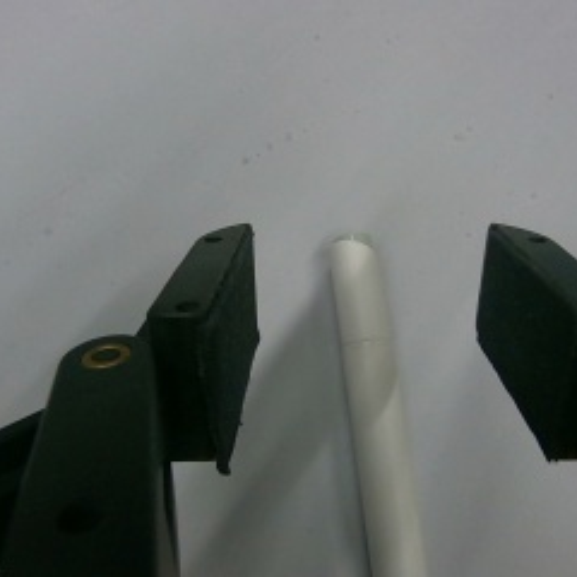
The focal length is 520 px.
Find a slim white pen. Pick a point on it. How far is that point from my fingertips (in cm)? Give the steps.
Where the fingertips would meet: pixel (354, 266), depth: about 10.8 cm
Slim white pen: pixel (378, 431), depth: about 12.1 cm
Forward = object depth - fingertip depth = 12.1 - 10.8 = 1.3 cm
Right of the fingertips: about 0.6 cm
Down from the fingertips: about 3.8 cm
Distance = sqrt(forward^2 + right^2 + down^2) = sqrt(1.3^2 + 0.6^2 + 3.8^2) = 4.1 cm
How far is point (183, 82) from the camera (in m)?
0.150
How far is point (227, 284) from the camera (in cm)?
8.4
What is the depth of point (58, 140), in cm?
13.9
